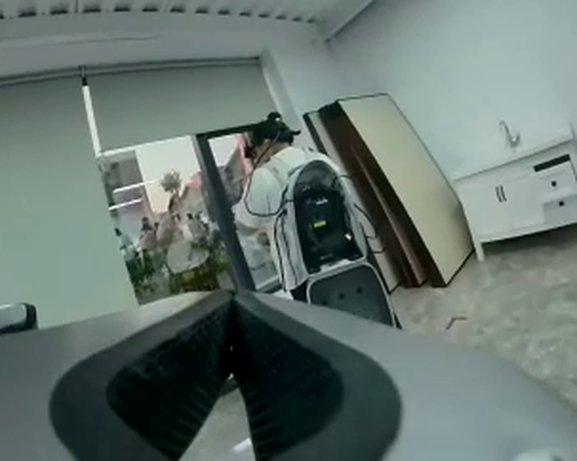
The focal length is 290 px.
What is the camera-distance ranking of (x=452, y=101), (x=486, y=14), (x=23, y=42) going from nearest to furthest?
(x=23, y=42) → (x=486, y=14) → (x=452, y=101)

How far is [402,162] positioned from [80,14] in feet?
10.354

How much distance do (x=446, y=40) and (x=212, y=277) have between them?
319.0 cm

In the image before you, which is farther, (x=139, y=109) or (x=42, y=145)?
(x=139, y=109)

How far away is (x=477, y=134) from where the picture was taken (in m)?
2.606

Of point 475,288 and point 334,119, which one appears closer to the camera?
point 475,288

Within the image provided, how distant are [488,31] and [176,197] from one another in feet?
10.652

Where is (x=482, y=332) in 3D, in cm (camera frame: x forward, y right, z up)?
(171.0, 119.6, -67.1)

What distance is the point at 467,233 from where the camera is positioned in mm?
2875

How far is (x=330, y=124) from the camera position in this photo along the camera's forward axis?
2747 mm

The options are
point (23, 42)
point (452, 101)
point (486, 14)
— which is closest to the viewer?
point (23, 42)

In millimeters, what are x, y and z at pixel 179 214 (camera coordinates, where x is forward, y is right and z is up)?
(2309, -898, 111)

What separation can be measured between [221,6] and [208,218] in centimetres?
202.4

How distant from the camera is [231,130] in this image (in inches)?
103.14

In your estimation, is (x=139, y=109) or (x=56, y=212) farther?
(x=139, y=109)

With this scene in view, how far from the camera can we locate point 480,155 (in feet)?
8.745

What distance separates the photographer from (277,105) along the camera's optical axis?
9.575 ft

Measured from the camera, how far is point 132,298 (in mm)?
1962

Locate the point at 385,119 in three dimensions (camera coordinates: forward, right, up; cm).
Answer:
(284.1, 104.7, 111.2)

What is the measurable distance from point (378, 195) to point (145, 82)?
7.701 ft

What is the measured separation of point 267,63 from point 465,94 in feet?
6.895

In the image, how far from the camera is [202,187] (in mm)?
2443

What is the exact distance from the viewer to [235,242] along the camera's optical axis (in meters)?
2.574
